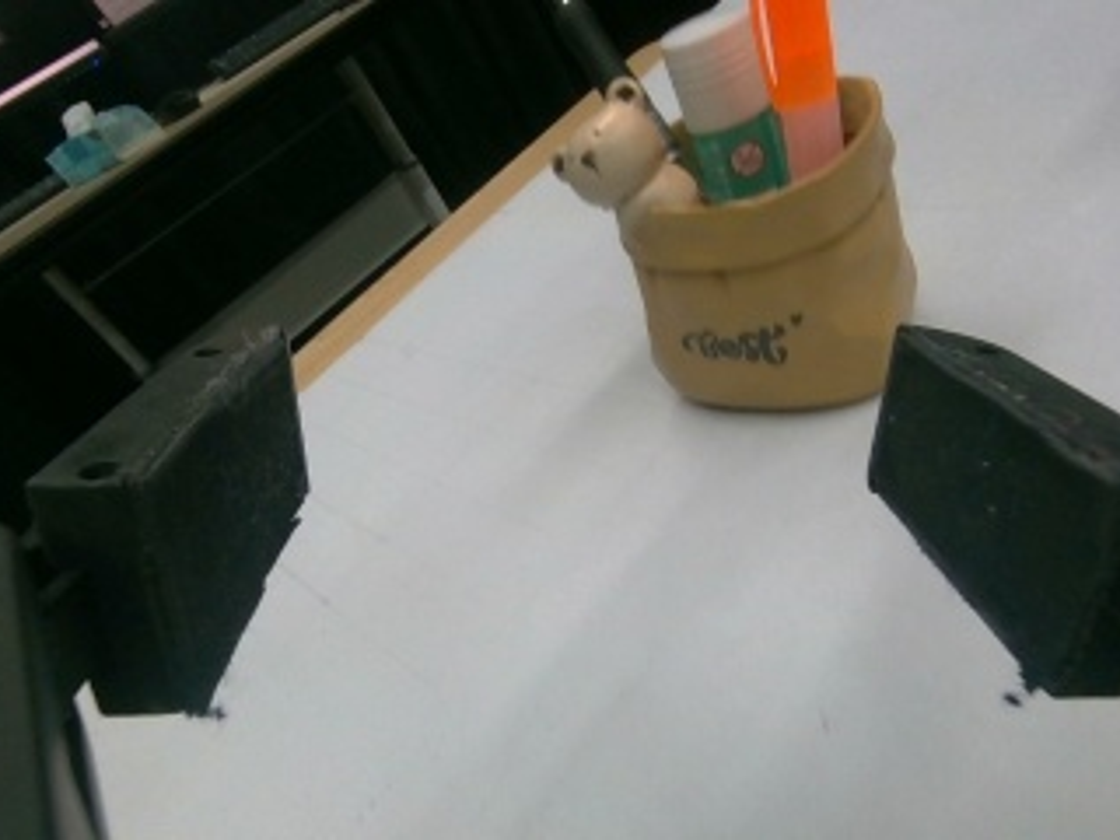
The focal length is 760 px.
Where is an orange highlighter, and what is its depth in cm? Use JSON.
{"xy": [792, 33], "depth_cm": 16.9}
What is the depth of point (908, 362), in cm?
9.7
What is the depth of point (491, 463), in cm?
29.0
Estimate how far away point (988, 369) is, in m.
0.089
